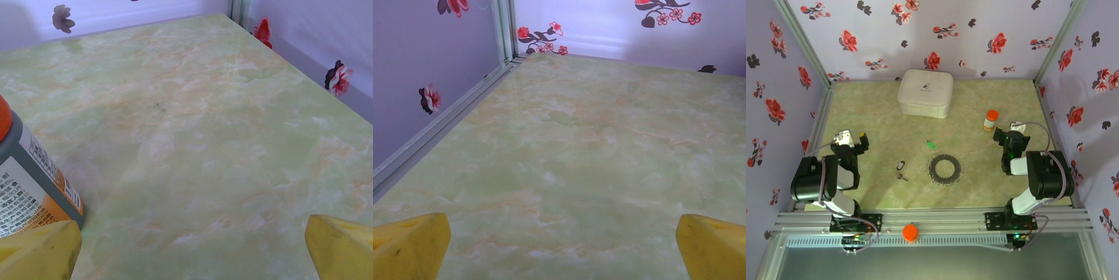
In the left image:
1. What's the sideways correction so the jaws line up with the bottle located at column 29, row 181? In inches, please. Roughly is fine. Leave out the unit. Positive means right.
-3
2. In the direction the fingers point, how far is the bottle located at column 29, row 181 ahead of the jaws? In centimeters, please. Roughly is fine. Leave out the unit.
2
